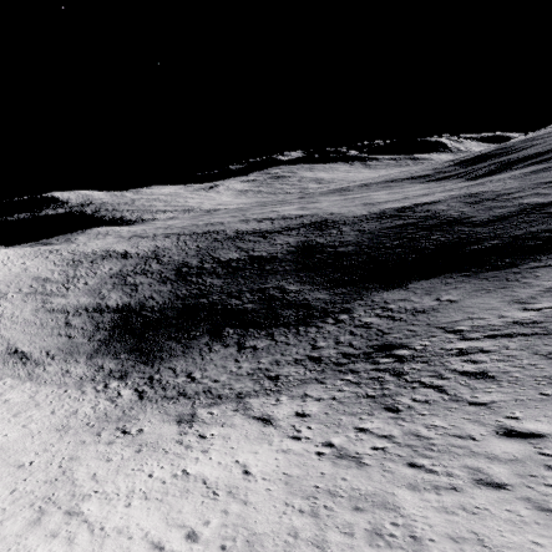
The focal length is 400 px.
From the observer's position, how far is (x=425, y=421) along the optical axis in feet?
52.2

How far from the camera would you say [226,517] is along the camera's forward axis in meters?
12.1

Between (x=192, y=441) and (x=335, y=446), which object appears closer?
(x=335, y=446)

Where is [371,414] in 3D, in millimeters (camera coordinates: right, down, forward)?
(4433, 6481, 18086)

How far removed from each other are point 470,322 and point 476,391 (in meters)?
11.0

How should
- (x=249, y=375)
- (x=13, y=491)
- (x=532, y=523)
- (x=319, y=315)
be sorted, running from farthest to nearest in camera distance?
(x=319, y=315) > (x=249, y=375) > (x=13, y=491) > (x=532, y=523)

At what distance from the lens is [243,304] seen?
5029 centimetres

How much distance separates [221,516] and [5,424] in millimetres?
25044

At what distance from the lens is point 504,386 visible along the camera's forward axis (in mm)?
17082

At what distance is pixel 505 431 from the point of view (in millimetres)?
13594

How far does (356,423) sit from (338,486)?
516 centimetres

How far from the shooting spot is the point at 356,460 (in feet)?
46.5

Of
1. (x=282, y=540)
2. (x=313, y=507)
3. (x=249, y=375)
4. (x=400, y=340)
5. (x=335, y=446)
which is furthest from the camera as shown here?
(x=249, y=375)

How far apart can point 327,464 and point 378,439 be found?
8.06 feet

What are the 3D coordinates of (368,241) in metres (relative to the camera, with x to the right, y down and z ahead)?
(13.89, -4.96, 61.24)

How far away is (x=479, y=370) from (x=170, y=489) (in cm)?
1535

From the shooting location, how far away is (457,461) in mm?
12512

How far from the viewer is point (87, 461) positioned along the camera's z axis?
20.1m

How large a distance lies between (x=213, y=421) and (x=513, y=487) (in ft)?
52.6

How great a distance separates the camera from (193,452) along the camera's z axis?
18.6 metres

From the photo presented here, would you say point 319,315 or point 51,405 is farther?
point 319,315

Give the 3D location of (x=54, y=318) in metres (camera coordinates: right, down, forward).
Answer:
(-31.28, 6.19, 55.27)

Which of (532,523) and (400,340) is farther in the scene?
(400,340)
